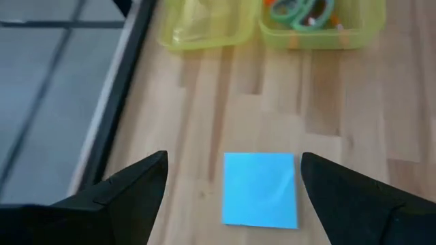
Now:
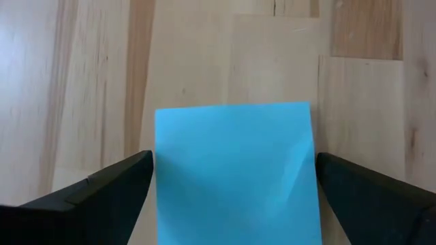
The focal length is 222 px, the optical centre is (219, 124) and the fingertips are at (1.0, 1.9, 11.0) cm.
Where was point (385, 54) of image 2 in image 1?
[332, 133]
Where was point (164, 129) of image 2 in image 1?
[228, 162]
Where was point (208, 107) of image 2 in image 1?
[248, 154]
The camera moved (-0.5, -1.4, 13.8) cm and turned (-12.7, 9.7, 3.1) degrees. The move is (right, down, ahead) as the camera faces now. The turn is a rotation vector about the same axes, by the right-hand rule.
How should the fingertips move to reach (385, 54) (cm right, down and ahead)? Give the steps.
Match in image 1: (332, 133)
Lens distortion: small
Without the rotation = (332, 133) rotated by (12.7, -9.7, -3.1) degrees = (288, 79)
Shift in x = 288 - 385 = -97 px
Pixels from centre = 288 - 219 = 69 px
Depth = (focal length * move right - pixels from centre * move ahead) / shift = (222 * (-0.5) - 69 * 13.8) / (-97) = (-111 - 952.2) / (-97) = -1063.2 / (-97) = 11.0 cm
Right of the camera ≈ 8.4 cm
Down from the camera ≈ -3.5 cm
Offset = (right, down, depth) - fingertips = (8.4, -3.5, 11.0) - (1.0, 1.9, 11.0) = (7.4, -5.4, 0.0) cm
Would the fingertips close on that exact spot? no
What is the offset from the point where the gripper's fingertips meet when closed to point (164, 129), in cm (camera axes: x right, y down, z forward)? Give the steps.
Match in image 1: (228, 162)
Lens distortion: small
Without the rotation = (228, 162) rotated by (12.7, -9.7, -3.1) degrees = (191, 113)
Shift in x = 191 - 164 = 27 px
Pixels from centre = 191 - 219 = -28 px
Depth = (focal length * move right - pixels from centre * move ahead) / shift = (222 * (-0.5) - (-28) * 13.8) / 27 = (-111 - (-386.4)) / 27 = 275.4 / 27 = 10.2 cm
Right of the camera = (x - centre x) * depth / focal length = (164 - 219) * 10.2 / 222 = -2.5 cm
Down from the camera = (y - centre y) * depth / focal length = (129 - 124) * 10.2 / 222 = 0.2 cm
Offset = (right, down, depth) - fingertips = (-2.5, 0.2, 10.2) - (1.0, 1.9, 11.0) = (-3.5, -1.7, -0.8) cm
Would the fingertips close on that exact spot? no
